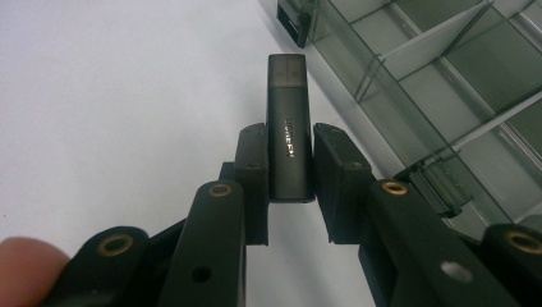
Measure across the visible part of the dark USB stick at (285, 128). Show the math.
Real size ≈ 1.5 cm
Edges: (269, 129), (309, 127)
Size in pixels = √((309 - 269)² + (129 - 127)²) = 40 px
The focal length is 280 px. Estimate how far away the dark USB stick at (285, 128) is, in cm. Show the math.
Depth = focal length × real size / size in pixels = 280 × 1.5 / 40 = 10.5 cm
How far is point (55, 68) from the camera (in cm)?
17.2
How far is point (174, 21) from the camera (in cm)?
18.1
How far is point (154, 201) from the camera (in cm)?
14.7
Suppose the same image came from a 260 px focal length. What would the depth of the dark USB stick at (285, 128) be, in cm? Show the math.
Depth = focal length × real size / size in pixels = 260 × 1.5 / 40 = 9.8 cm
